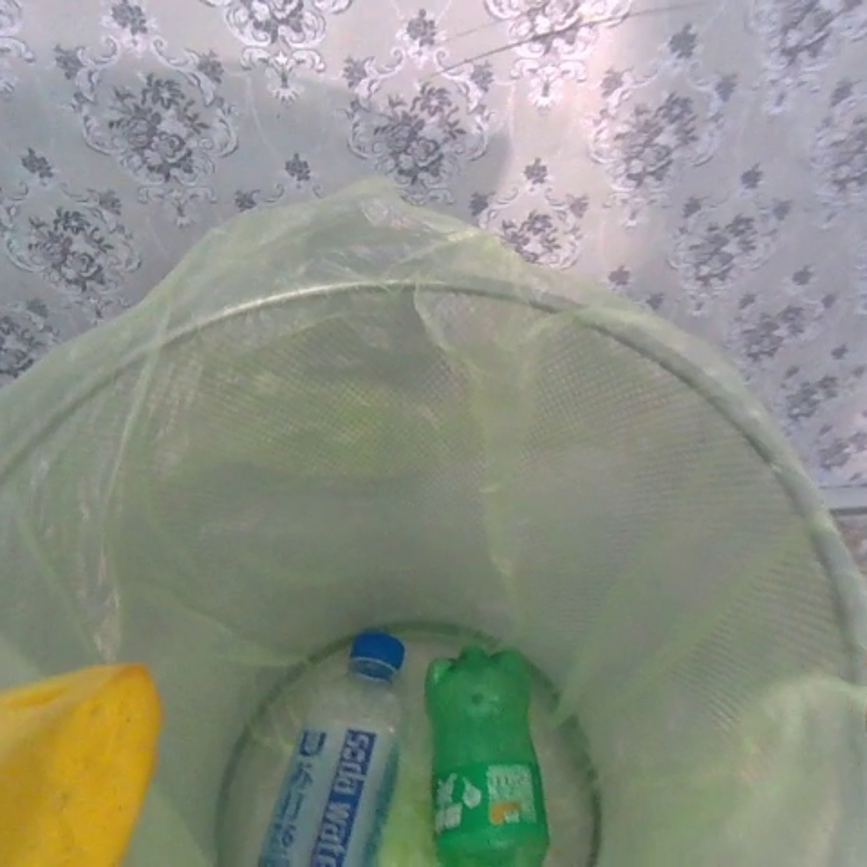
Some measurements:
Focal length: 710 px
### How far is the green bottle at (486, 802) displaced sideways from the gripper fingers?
Left: 1.0 cm

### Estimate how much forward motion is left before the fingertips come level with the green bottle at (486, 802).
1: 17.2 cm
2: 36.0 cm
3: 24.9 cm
1

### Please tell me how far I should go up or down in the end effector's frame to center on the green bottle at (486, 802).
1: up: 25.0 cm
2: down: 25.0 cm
2

